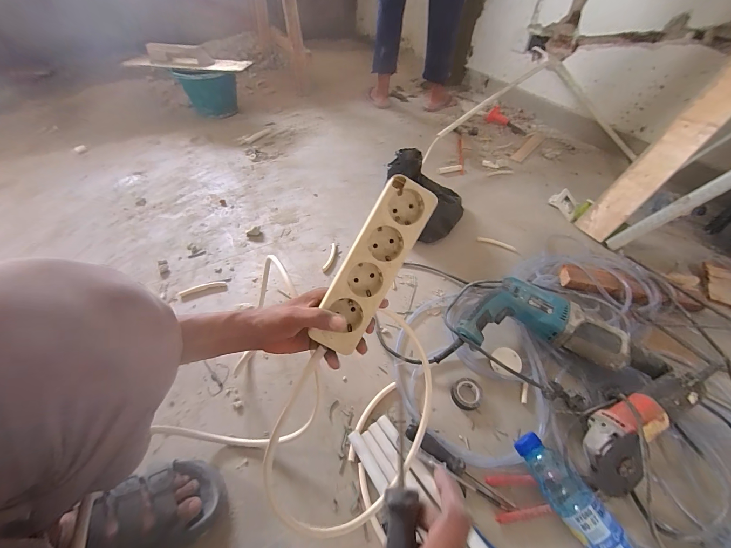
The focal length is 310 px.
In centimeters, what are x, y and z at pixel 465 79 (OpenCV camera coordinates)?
(58.5, -113.2, 182.8)

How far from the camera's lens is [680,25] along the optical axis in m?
1.057

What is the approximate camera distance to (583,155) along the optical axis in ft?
4.395

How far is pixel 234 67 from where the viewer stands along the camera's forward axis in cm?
125.2

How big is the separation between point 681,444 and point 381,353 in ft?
1.800

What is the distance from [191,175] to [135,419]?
3.418 feet

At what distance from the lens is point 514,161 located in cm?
127.0

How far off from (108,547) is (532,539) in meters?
0.579

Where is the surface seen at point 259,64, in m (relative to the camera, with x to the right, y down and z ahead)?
(-0.631, -1.251, 1.877)

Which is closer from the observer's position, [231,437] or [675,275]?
[231,437]

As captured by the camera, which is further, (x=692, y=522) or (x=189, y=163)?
(x=189, y=163)

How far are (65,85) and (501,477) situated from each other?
2.294 m

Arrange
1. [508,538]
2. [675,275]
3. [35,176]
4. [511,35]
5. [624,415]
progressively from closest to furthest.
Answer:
[508,538], [624,415], [675,275], [35,176], [511,35]

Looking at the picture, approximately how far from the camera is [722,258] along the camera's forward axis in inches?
34.48

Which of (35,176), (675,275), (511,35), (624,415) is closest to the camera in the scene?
(624,415)

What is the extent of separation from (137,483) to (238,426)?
14.8cm

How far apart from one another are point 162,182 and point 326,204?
550mm

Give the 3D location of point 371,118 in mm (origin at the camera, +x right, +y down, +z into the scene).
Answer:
(28, -721, 1455)

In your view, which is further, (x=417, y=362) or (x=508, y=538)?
(x=417, y=362)

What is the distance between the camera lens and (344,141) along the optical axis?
1273 mm

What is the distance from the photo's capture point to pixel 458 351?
664 mm

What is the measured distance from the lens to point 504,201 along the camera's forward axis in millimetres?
1069

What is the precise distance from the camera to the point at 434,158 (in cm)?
121.9
